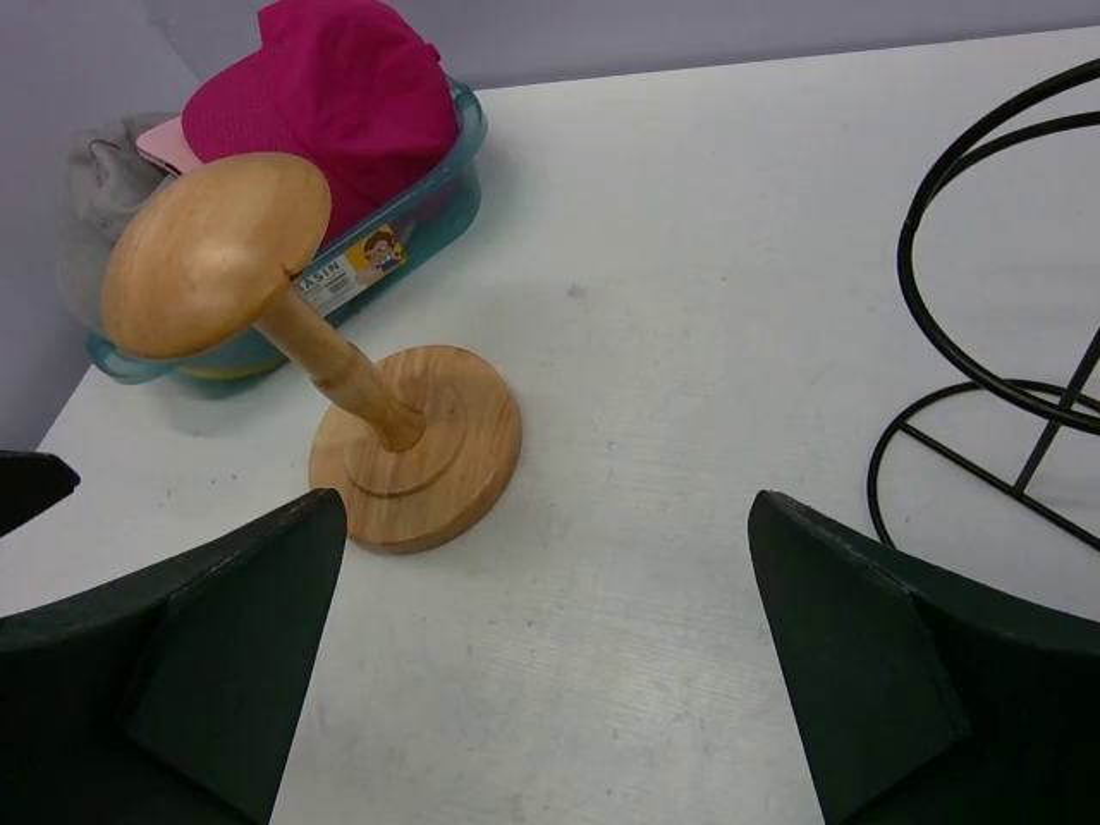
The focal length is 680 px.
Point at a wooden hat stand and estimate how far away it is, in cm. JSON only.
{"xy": [418, 437], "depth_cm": 45.3}
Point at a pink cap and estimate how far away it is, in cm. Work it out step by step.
Location: (341, 90)
Edge pixels: (255, 52), (416, 178)
Apparent span = √((416 - 255)² + (178 - 52)²) = 204 px
True span ≈ 15.6 cm
Depth = focal length · true span / apparent span = 680 · 15.6 / 204 = 52.0 cm
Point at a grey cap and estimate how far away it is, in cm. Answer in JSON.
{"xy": [112, 181], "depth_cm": 45.8}
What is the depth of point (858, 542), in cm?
10.7
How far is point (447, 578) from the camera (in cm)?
42.6
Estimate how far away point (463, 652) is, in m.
0.40
